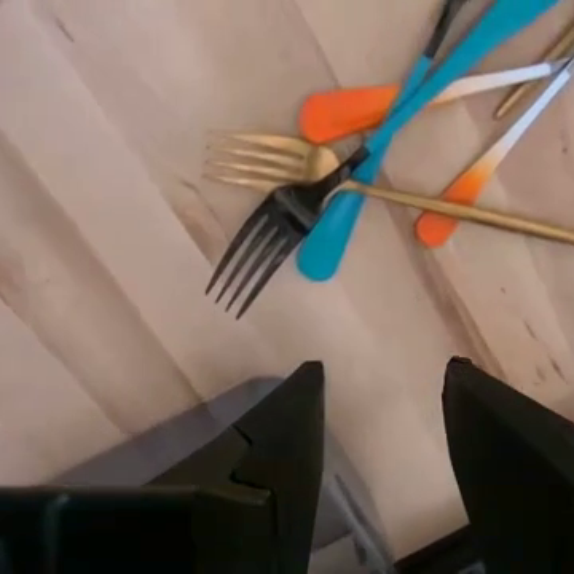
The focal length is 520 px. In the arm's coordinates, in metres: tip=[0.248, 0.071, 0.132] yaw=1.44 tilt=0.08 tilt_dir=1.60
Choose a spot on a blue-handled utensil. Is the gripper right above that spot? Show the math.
Blue-handled utensil: pixel (338, 222)
Where the gripper would land: (338, 227)
Gap right in the picture ≈ 0.000 m
Gap up in the picture ≈ 0.003 m
Picture right, in the arm's axes = (cos(yaw), sin(yaw)) = (cos(1.44), sin(1.44)) = (0.130, 0.991)
Picture up, in the arm's axes = (-sin(yaw), cos(yaw)) = (-0.991, 0.130)
Move = gap right × picture right + gap up × picture up = 0.000 × (0.130, 0.991) + 0.003 × (-0.991, 0.130) = (-0.003, 0.000) m
Target = tip + move = (0.248, 0.071) + (-0.003, 0.000) = (0.245, 0.071) m
Length of the move = √((-0.003)² + 0.000²) = 0.003 m
Lined up (within 0.02 m)? 0.003 < 0.02, so yes
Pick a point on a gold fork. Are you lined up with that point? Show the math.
Gold fork: pixel (278, 160)
Where the gripper would land: (338, 227)
Gap right in the picture ≈ -0.027 m
Gap up in the picture ≈ 0.031 m
Picture right, in the arm's axes = (cos(yaw), sin(yaw)) = (cos(1.44), sin(1.44)) = (0.130, 0.991)
Picture up, in the arm's axes = (-sin(yaw), cos(yaw)) = (-0.991, 0.130)
Move = gap right × picture right + gap up × picture up = -0.027 × (0.130, 0.991) + 0.031 × (-0.991, 0.130) = (-0.034, -0.023) m
Target = tip + move = (0.248, 0.071) + (-0.034, -0.023) = (0.214, 0.048) m
Length of the move = √((-0.034)² + (-0.023)²) = 0.041 m
Lined up (within 0.02 m)? 0.041 ≥ 0.02, so no
